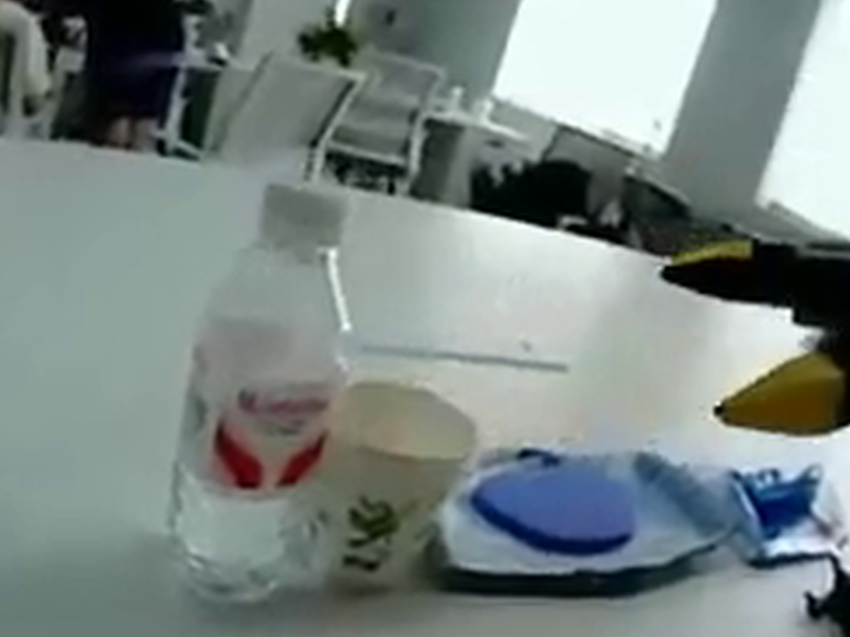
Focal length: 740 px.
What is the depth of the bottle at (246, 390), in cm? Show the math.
True size ≈ 5.2 cm
Edge pixels: (192, 380), (329, 407)
Size in pixels = √((329 − 192)² + (407 − 380)²) = 140 px
Distance from the camera = focal length × true size / size in pixels = 740 × 5.2 / 140 = 27.5 cm
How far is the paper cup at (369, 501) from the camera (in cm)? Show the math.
True size ≈ 10.0 cm
Edge pixels: (330, 580), (425, 389)
Size in pixels = √((425 − 330)² + (580 − 389)²) = 213 px
Distance from the camera = focal length × true size / size in pixels = 740 × 10.0 / 213 = 34.7 cm
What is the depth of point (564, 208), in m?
2.806
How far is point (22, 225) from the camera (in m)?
0.633
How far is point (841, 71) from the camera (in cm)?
239.5
